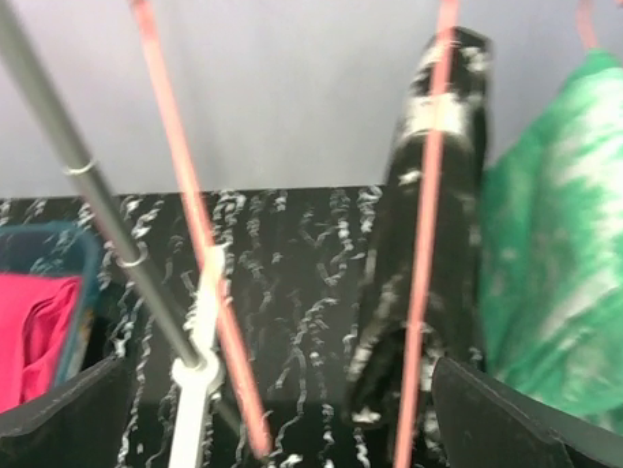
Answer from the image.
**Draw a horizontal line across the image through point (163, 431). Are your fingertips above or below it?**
Above.

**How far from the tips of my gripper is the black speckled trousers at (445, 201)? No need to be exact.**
0.22 m.

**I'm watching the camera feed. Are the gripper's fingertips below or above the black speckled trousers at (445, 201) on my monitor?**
Below.

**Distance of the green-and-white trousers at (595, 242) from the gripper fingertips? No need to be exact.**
About 0.26 m.

